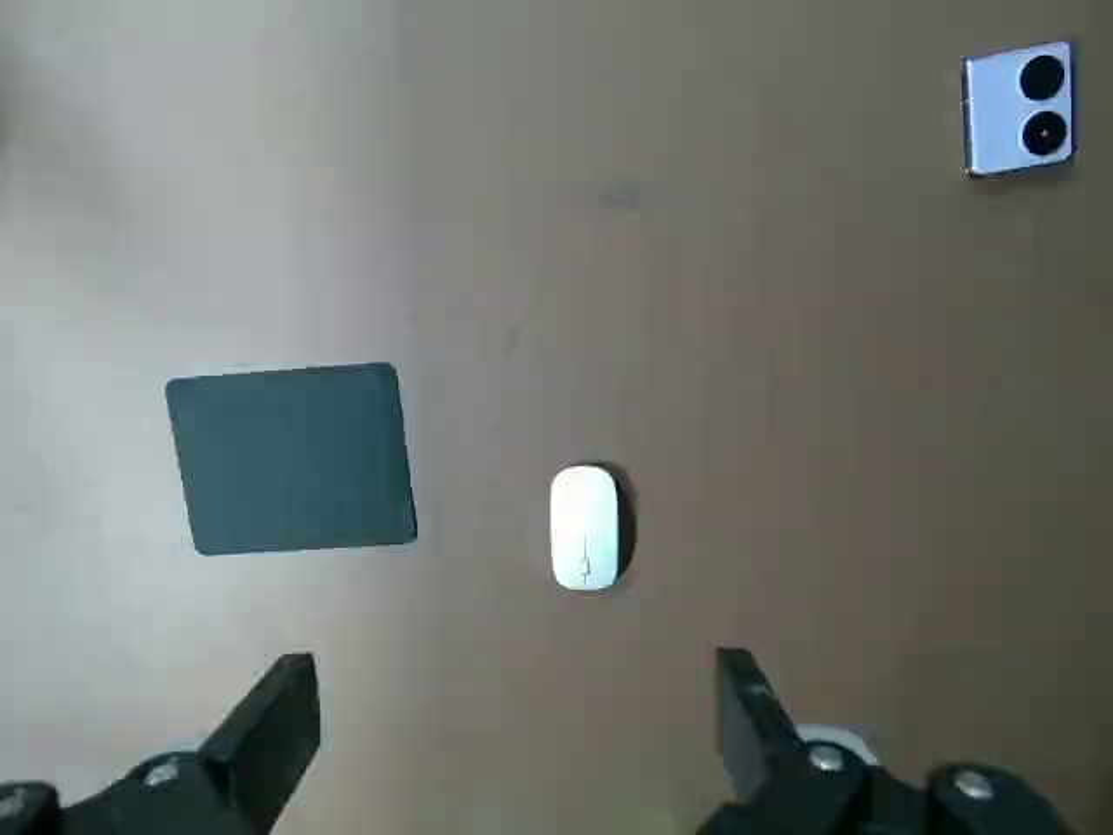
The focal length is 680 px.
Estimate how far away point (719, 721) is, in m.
0.133
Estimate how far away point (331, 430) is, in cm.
58.8
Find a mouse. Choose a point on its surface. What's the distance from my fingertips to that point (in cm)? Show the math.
Where the fingertips would meet: at (521, 656), depth ≈ 15.6 cm
Mouse: at (586, 522), depth ≈ 57.9 cm
Forward = object depth − fingertip depth = 57.9 − 15.6 = 42.3 cm
Right of the fingertips ≈ 3.3 cm
Down from the fingertips ≈ 3.3 cm
Distance = √(forward² + right² + down²) = √(42.3² + 3.3² + 3.3²) = 42.6 cm
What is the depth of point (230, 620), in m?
0.628
